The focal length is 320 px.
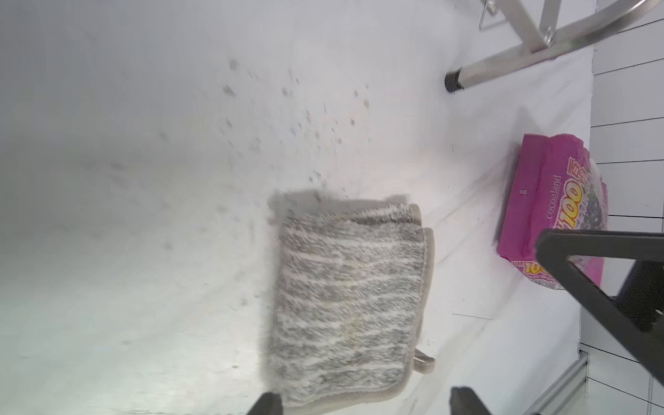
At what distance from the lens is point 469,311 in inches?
12.45

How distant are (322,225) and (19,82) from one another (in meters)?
0.140

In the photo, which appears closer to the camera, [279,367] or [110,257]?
[110,257]

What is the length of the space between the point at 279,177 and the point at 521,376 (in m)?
0.424

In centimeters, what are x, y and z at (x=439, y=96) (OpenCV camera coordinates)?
(9.0, -8.5, 26.4)

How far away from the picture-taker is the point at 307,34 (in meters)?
0.190

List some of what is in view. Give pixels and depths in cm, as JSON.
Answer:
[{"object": "cloth", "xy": [347, 300], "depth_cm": 20.3}]

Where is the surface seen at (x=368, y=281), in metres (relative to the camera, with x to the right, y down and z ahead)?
(0.025, 0.047, 0.211)

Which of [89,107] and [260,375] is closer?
[89,107]

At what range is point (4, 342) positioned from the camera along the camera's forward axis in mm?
126

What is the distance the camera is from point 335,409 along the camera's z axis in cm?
20.3

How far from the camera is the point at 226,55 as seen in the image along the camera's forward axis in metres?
0.165

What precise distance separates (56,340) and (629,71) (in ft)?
2.197

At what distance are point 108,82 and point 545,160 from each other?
13.81 inches

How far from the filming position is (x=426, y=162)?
0.855 ft

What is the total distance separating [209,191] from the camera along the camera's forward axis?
0.540 feet

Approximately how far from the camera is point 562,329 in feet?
1.602

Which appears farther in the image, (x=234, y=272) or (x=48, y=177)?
(x=234, y=272)
